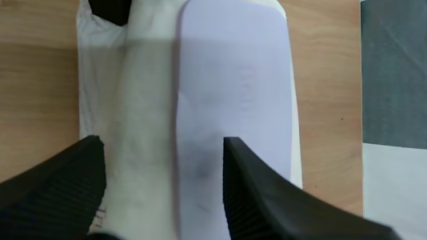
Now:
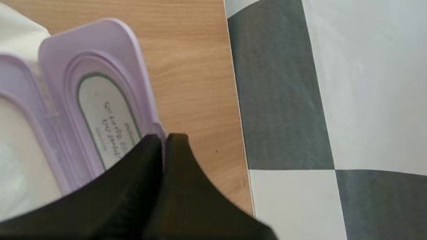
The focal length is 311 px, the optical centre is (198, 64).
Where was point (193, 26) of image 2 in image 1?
[336, 5]
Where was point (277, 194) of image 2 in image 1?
[382, 171]
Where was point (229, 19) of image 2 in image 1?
[361, 4]
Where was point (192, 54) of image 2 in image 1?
[333, 29]
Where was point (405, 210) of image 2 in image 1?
out of view
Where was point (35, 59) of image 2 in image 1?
hidden
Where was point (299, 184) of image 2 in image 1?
[406, 164]
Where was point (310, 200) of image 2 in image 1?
[417, 180]
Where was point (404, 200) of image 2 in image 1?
out of view
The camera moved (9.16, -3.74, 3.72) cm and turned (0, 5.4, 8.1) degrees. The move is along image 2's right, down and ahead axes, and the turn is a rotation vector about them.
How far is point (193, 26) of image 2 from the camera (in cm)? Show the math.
Match in image 1: (336, 5)
Lens distortion: small
Without the rotation = (336, 5) rotated by (0, -5.4, -8.1) degrees = (293, -9)
Disparity in x = 293 − 193 = 100 px
Pixels from centre = 293 − 198 = 95 px
Depth = (focal length × move right − pixels from centre × move ahead) ÷ disparity = (311 × 9.16 − 95 × 3.72) ÷ 100 = (2848.76 − 353.4) ÷ 100 = 2495.36 ÷ 100 = 25.0 cm
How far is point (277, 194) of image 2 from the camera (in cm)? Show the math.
Match in image 1: (382, 171)
Lens distortion: small
Without the rotation = (382, 171) rotated by (0, -5.4, -8.1) degrees = (357, 142)
Disparity in x = 357 − 277 = 80 px
Pixels from centre = 357 − 198 = 159 px
Depth = (focal length × move right − pixels from centre × move ahead) ÷ disparity = (311 × 9.16 − 159 × 3.72) ÷ 80 = (2848.76 − 591.48) ÷ 80 = 2257.28 ÷ 80 = 28.2 cm
